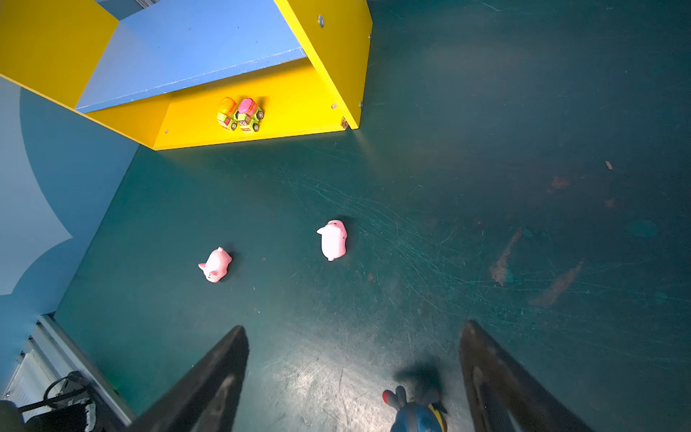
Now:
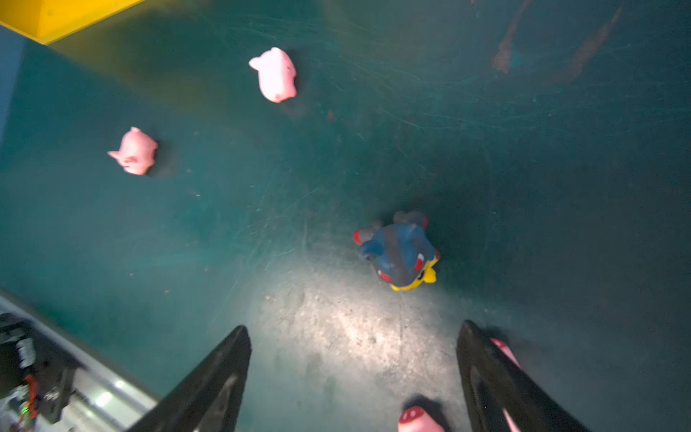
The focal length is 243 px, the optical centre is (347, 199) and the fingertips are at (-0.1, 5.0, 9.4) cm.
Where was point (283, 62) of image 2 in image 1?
[341, 234]
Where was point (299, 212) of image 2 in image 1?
[339, 350]
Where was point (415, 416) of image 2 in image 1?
out of view
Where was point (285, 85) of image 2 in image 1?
[340, 251]
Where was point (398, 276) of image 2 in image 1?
out of view
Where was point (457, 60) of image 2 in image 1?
[466, 263]
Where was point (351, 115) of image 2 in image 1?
[386, 282]
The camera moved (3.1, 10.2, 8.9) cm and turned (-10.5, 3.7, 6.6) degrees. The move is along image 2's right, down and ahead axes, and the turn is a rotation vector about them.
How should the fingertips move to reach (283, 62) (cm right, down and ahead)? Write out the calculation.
In image 1: (341, 234)
Lens distortion: small, but non-square pixels can throw off triangulation
Depth ≈ 21.6 cm
Right of the camera ≈ -5.7 cm
Down from the camera ≈ -11.4 cm
From the fingertips = (right, down, depth) - fingertips = (-5.7, -11.4, 21.6) - (-0.1, 5.0, 9.4) = (-5.6, -16.4, 12.2) cm
If I closed now, would that point be between the fingertips? no
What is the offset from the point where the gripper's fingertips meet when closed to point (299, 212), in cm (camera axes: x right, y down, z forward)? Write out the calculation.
In image 1: (339, 350)
Lens distortion: small, but non-square pixels can throw off triangulation
Depth ≈ 21.9 cm
Right of the camera = (x - centre x) × depth / focal length = (299 - 347) × 21.9 / 243 = -4.3 cm
Down from the camera = (y - centre y) × depth / focal length = (212 - 199) × 21.9 / 243 = 1.2 cm
From the fingertips = (right, down, depth) - fingertips = (-4.3, 1.2, 21.9) - (-0.1, 5.0, 9.4) = (-4.2, -3.8, 12.5) cm
If I closed now, would that point be between the fingertips? no
